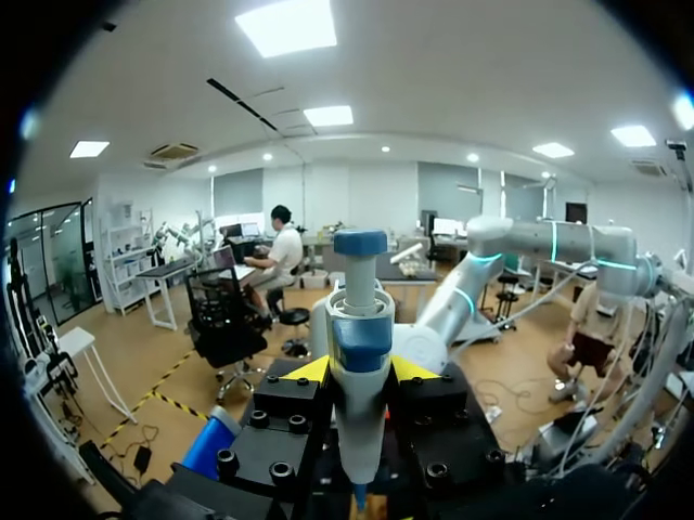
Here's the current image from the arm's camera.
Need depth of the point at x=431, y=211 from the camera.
~5.06 meters
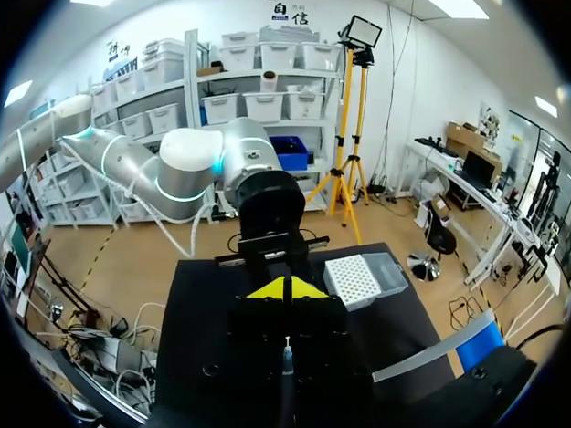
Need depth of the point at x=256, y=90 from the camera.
~1.53 meters
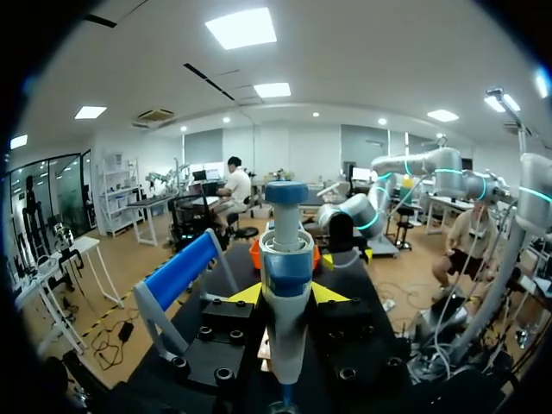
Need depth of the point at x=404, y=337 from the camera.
~0.89 meters
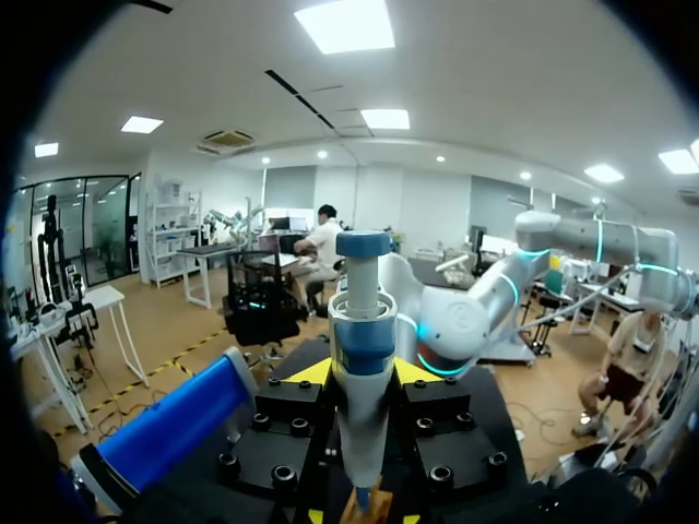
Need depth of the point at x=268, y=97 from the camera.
~1.94 meters
